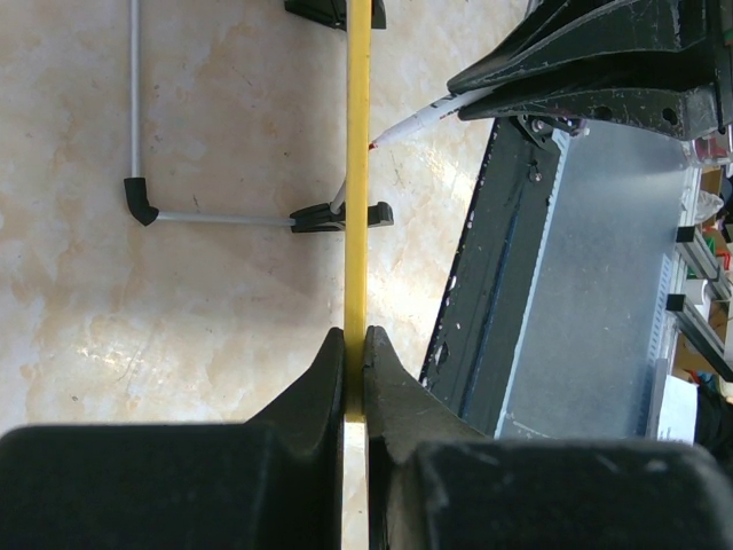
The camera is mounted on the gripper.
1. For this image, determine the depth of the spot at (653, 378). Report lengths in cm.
~78.1 centimetres
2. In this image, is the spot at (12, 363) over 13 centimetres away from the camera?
Yep
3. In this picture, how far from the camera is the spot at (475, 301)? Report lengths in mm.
~468 millimetres
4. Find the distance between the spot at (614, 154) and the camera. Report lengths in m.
~0.685 metres
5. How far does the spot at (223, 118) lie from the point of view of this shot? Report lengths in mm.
~297 millimetres
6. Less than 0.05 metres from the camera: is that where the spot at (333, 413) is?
Nope
